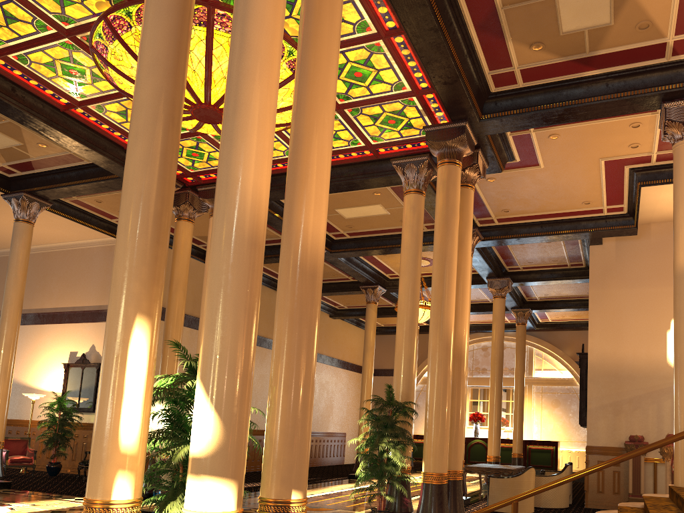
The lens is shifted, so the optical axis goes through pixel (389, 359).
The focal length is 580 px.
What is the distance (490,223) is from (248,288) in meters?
10.2

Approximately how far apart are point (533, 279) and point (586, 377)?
4.51 m

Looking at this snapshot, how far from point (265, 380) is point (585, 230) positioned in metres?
11.1

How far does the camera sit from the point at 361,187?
35.2 ft

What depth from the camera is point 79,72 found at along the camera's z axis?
803 cm

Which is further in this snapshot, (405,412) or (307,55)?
(405,412)

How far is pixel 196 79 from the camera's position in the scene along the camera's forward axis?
7217mm

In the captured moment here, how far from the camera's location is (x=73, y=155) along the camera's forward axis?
10.6 m

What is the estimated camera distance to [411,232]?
941 cm

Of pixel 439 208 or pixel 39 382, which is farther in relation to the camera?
pixel 39 382

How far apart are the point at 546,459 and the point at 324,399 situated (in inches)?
344

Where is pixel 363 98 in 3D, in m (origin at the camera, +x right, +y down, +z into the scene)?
(-0.40, -3.76, 8.36)

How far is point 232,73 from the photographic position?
3.86 meters

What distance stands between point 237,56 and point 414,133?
5.81 meters

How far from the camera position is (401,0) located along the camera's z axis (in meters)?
6.04

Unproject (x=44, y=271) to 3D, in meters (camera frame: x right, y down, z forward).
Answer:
(-9.83, -2.52, 16.56)

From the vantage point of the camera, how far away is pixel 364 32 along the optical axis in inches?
274

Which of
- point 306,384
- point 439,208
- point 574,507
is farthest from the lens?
point 574,507

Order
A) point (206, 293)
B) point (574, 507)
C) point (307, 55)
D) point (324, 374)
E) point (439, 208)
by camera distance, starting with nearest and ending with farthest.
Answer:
point (206, 293) → point (307, 55) → point (439, 208) → point (574, 507) → point (324, 374)

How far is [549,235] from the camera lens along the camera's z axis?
42.1ft

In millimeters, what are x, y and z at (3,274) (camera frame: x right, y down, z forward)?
(-11404, -2519, 17189)

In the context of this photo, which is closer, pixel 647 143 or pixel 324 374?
pixel 647 143

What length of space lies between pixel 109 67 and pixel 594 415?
1100cm
